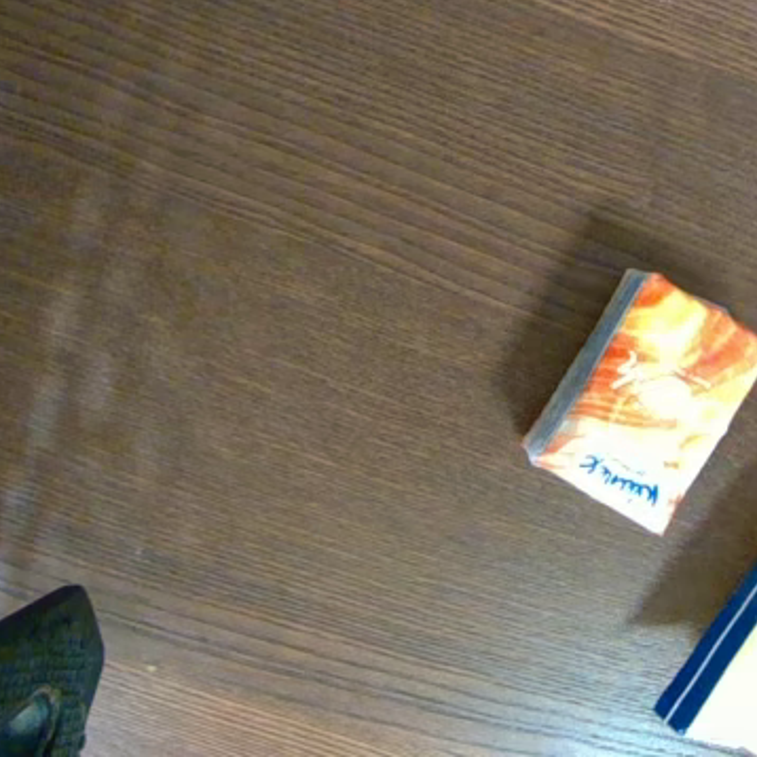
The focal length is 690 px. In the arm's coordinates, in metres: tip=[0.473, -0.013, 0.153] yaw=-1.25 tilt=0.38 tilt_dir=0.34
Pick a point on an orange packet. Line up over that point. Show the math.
Orange packet: pixel (631, 428)
Where the gripper would land: (441, 436)
Offset right in the picture ≈ 0.062 m
Offset up in the picture ≈ 0.008 m
Picture right, in the arm's axes = (cos(yaw), sin(yaw)) = (cos(-1.25), sin(-1.25)) = (0.315, -0.949)
Picture up, in the arm's axes = (-sin(yaw), cos(yaw)) = (0.949, 0.315)
Move = offset right * picture right + offset up * picture up = 0.062 * (0.315, -0.949) + 0.008 * (0.949, 0.315) = (0.027, -0.056) m
Target = tip + move = (0.473, -0.013) + (0.027, -0.056) = (0.500, -0.069) m
Distance to move = sqrt(0.027^2 + (-0.056)^2) = 0.062 m
Lined up before the move (within 0.02 m)? 0.062 >= 0.02, so no
